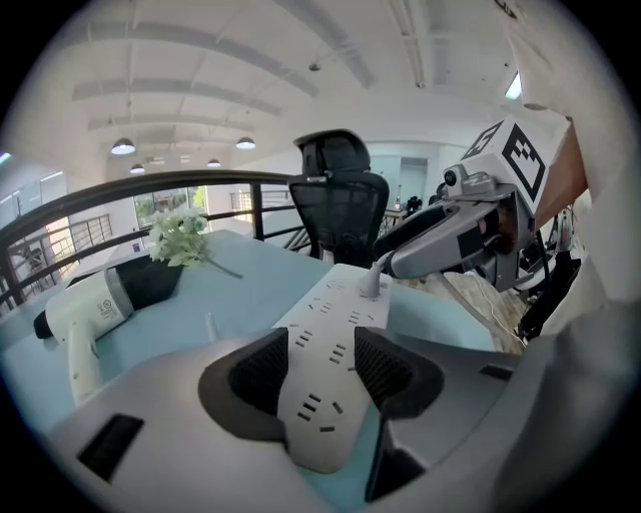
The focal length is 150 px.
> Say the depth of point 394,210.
Around 192.1 centimetres.
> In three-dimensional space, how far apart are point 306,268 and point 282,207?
Around 91.8 centimetres.
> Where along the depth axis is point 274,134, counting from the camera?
Around 399.1 centimetres.
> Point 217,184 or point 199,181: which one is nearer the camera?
Point 199,181.
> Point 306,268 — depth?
Around 29.0 centimetres.
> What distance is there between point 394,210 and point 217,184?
Around 199.2 centimetres.
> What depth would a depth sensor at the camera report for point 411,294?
Around 21.6 centimetres.
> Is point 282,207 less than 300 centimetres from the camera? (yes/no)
Yes.
